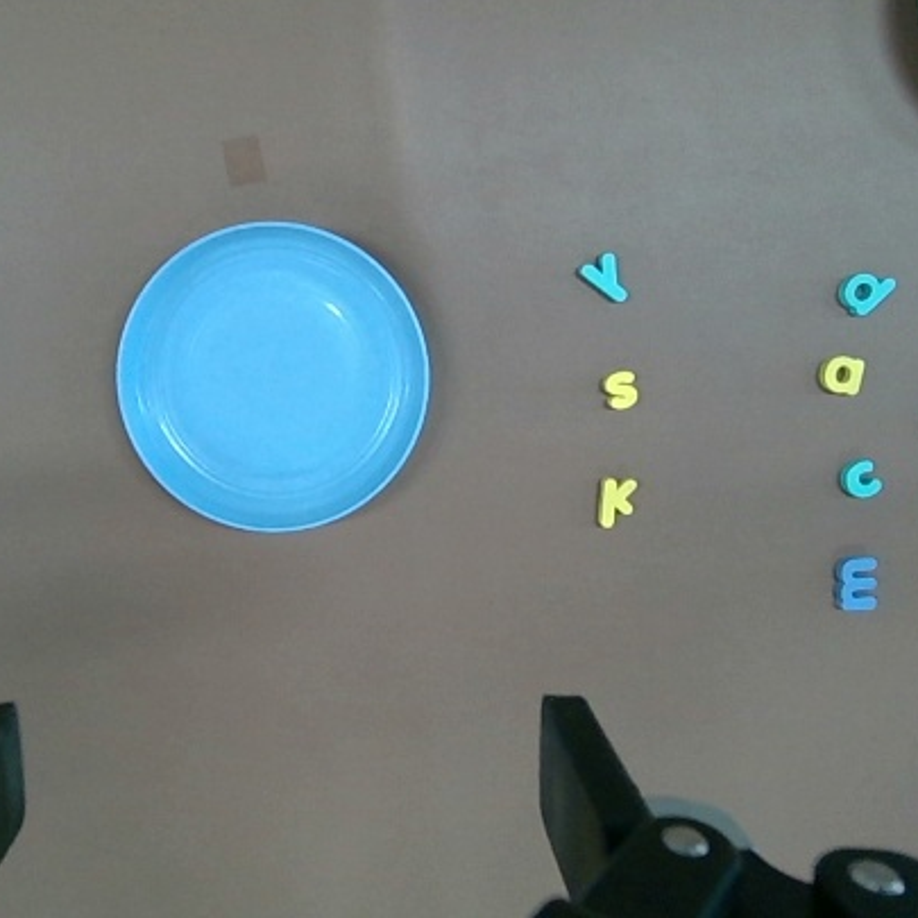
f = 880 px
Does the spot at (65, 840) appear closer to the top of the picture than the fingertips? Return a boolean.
False
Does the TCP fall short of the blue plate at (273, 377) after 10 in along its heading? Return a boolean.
True
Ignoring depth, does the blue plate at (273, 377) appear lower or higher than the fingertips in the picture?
Higher
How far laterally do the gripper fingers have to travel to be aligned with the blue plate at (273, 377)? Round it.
Left: 3 cm
